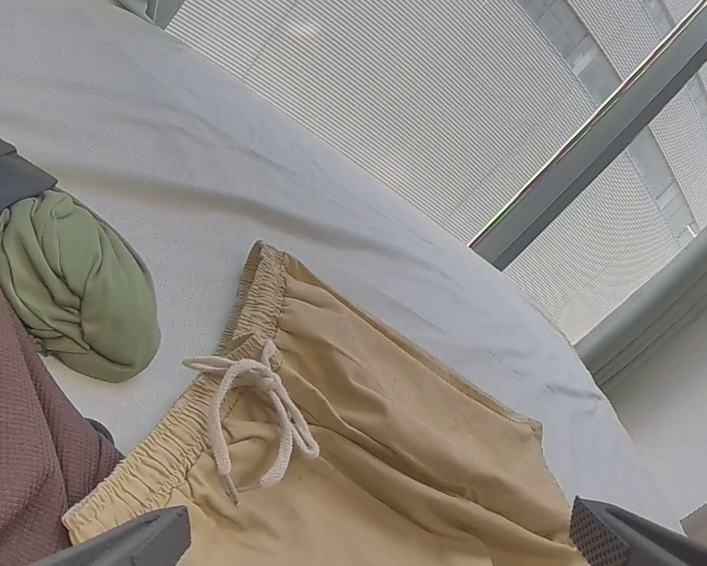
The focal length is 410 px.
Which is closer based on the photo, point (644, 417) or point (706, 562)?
point (706, 562)

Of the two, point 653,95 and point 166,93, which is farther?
point 653,95

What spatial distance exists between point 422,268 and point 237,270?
470 millimetres

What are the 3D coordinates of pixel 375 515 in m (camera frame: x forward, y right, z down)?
(0.269, 0.015, 0.167)

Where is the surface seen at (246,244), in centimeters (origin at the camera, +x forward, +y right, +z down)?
(42.6, -11.3, -4.1)

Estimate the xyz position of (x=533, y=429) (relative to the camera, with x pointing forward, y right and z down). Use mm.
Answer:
(544, 263, 212)

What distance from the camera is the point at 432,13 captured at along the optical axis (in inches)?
42.18

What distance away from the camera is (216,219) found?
0.422 meters

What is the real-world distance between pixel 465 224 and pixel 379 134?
19.07 inches

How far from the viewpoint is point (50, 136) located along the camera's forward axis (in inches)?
12.59

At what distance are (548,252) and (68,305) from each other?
1.591m

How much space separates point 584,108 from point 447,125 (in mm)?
532

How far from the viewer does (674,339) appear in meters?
1.705

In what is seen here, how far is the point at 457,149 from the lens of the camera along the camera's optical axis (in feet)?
4.380

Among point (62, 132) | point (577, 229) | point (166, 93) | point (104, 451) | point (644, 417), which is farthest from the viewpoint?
point (644, 417)

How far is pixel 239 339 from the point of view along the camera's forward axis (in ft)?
0.890

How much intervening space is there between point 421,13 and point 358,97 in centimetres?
31.3

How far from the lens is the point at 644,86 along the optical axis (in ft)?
3.856

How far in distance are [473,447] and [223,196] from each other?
0.390 metres

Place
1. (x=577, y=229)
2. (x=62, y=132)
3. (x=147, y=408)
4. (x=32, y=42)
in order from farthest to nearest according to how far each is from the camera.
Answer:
(x=577, y=229) > (x=32, y=42) > (x=62, y=132) > (x=147, y=408)

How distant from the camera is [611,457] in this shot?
75.1cm

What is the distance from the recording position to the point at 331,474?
0.874 ft

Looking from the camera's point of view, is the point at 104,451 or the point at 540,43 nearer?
the point at 104,451
